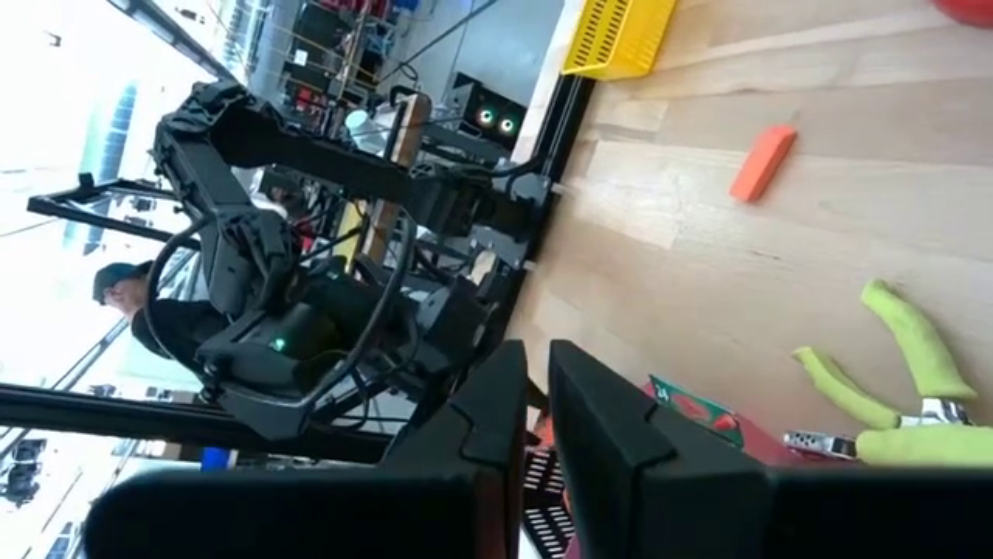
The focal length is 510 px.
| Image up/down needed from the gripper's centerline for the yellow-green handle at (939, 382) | Down. |
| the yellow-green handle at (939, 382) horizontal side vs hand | Right. |
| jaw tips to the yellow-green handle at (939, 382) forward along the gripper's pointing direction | 0.107 m. |
